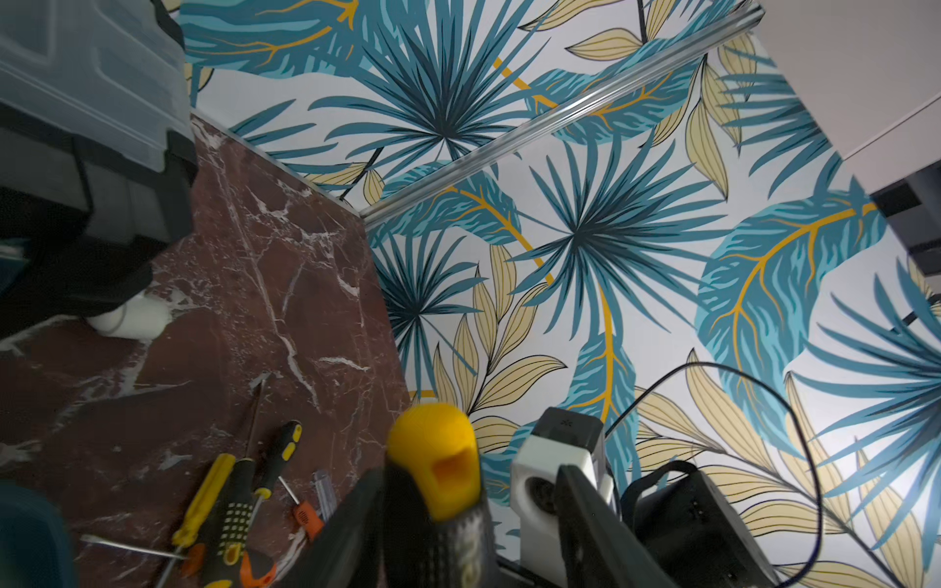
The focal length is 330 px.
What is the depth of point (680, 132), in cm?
69.1
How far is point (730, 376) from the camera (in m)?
0.612
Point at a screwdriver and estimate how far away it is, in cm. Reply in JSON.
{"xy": [282, 450], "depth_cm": 36.1}
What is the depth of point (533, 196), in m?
0.764
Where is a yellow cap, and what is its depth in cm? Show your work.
Position in the image: (452, 474)
Edge pixels: (412, 477), (474, 433)
Apparent size = √((474 − 412)² + (477 − 433)²) = 76 px
Real size ≈ 1.6 cm
Depth = focal length × real size ÷ apparent size = 330 × 1.6 ÷ 76 = 6.9 cm
